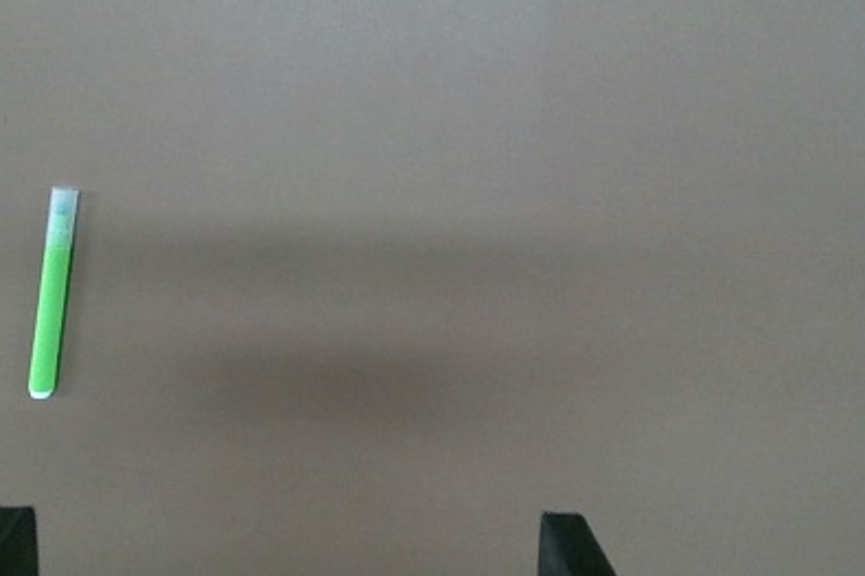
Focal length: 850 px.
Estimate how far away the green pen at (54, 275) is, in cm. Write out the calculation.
True size ≈ 13.3 cm
Opposite edges: (40, 398), (65, 187)
Size in pixels = √((65 - 40)² + (398 - 187)²) = 212 px
Distance = focal length × true size / size in pixels = 850 × 13.3 / 212 = 53.3 cm
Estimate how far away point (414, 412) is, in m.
0.528
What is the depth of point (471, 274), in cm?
51.4
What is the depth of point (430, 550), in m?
0.541
